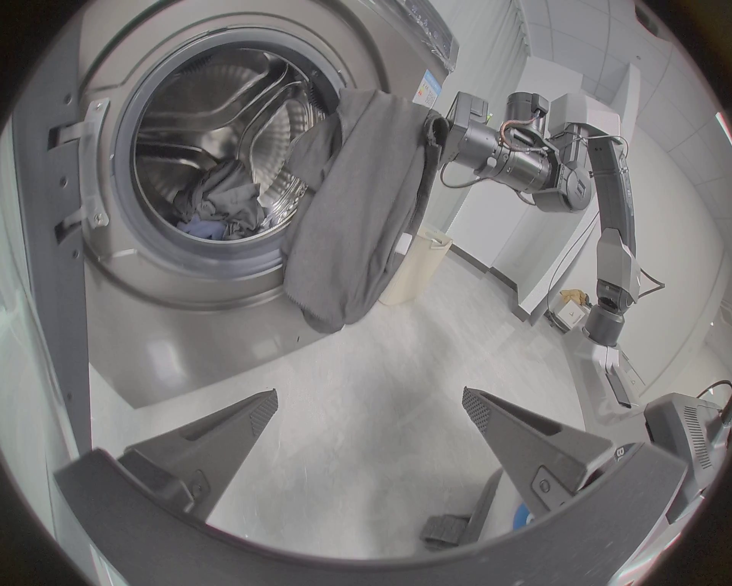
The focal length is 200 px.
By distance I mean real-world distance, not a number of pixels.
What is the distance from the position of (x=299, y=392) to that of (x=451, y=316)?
34.22 inches

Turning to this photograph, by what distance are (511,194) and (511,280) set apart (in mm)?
1069

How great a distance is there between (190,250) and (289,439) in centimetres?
41.1

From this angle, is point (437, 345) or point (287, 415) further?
point (437, 345)

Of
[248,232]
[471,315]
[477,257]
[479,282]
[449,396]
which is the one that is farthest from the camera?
[477,257]

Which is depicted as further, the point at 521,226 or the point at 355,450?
the point at 521,226

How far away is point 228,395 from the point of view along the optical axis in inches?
14.53

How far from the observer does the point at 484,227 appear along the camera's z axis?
2117 millimetres

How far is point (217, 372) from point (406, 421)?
0.494m

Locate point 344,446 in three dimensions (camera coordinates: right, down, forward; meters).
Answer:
(-0.048, 0.353, 0.383)

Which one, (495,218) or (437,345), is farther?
(495,218)

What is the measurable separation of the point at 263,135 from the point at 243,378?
61.0 centimetres

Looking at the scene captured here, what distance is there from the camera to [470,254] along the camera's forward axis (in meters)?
2.331

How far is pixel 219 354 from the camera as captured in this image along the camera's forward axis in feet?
1.101

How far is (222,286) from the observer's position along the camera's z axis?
264 mm

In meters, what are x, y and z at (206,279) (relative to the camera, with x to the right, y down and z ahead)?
(-0.229, -0.019, 0.239)

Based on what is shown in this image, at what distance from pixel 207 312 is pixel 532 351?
170.8cm

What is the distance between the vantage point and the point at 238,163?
12.95 inches

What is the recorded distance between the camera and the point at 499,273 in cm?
225.7

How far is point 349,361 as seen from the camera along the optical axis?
0.585m

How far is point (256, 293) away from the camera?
0.320 metres

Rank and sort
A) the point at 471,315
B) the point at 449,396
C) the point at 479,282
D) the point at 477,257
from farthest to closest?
1. the point at 477,257
2. the point at 479,282
3. the point at 471,315
4. the point at 449,396

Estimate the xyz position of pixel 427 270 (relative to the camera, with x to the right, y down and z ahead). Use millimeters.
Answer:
(296, -105, 919)
